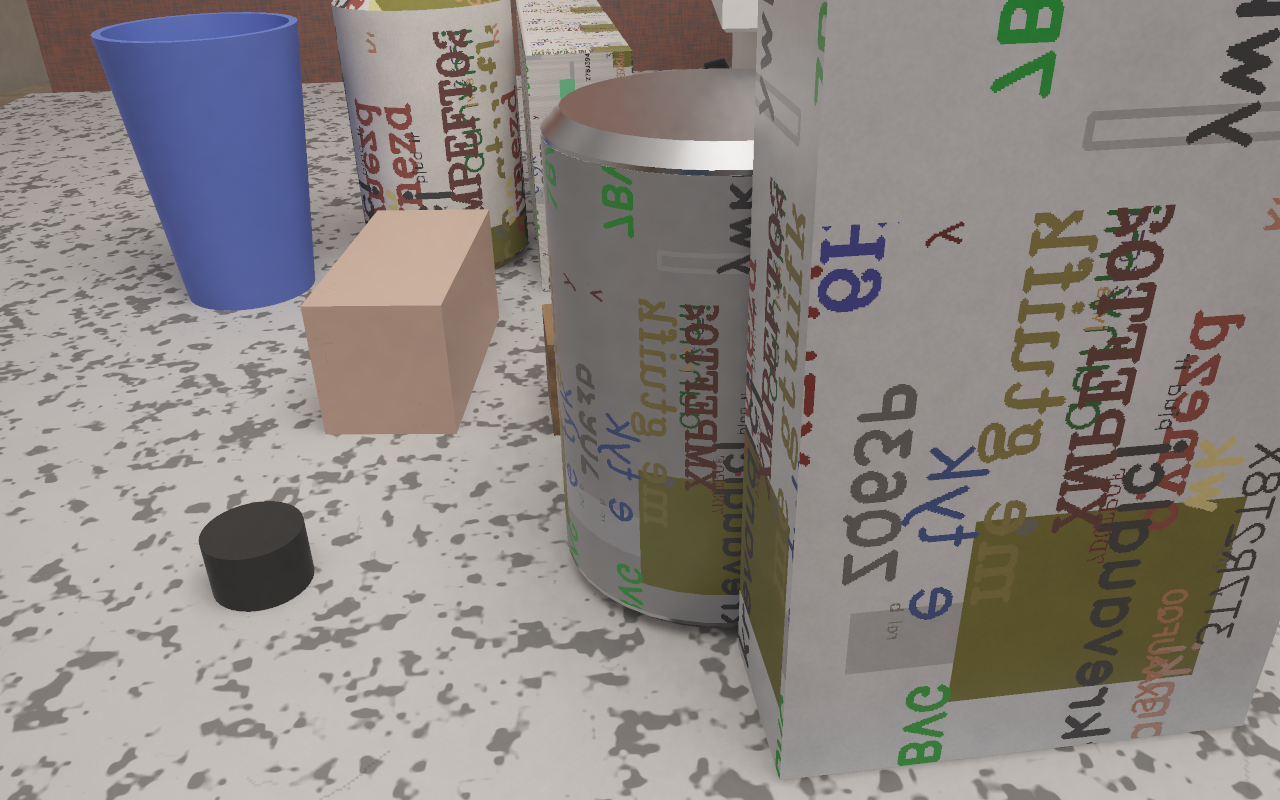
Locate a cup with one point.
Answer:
(220, 148)

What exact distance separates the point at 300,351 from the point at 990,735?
0.266 m

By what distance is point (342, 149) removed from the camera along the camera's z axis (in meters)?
0.611

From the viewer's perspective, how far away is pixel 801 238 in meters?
0.148

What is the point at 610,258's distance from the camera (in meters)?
0.193

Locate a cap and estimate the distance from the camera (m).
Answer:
(257, 556), 0.234 m

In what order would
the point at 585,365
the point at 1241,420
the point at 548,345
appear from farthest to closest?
the point at 548,345 → the point at 585,365 → the point at 1241,420

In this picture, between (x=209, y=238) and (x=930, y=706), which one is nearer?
(x=930, y=706)

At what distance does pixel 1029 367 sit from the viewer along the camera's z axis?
0.156 meters

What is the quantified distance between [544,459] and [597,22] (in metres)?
0.215

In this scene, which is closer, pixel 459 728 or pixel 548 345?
pixel 459 728

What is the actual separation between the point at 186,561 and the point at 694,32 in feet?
2.321

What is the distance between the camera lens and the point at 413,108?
38.4cm

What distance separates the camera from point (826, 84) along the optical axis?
0.132m

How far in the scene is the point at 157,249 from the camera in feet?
1.519

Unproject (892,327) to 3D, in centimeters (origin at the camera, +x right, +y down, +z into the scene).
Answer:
(3.7, -1.1, 15.0)

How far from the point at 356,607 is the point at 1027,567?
0.149 metres

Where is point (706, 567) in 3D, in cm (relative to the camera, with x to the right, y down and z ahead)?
(1.4, 3.6, 21.9)

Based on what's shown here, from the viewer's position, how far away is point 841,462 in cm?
16.0
